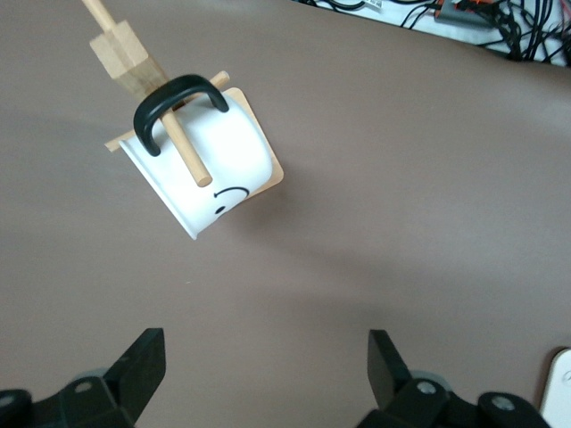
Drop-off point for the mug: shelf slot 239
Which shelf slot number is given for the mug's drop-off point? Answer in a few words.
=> Shelf slot 239
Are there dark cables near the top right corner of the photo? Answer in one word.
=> Yes
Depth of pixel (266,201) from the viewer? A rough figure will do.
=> 54 centimetres.
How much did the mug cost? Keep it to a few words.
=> Can't tell from the photo.
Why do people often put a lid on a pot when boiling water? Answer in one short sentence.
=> A lid keeps heat in, so the water boils faster.
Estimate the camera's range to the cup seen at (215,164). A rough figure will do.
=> 25 centimetres.
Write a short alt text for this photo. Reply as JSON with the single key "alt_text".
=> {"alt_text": "A white mug with a black handle hanging on a wooden stand, seen from above with black gripper fingers at the bottom edge"}
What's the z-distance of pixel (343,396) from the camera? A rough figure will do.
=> 54 centimetres.
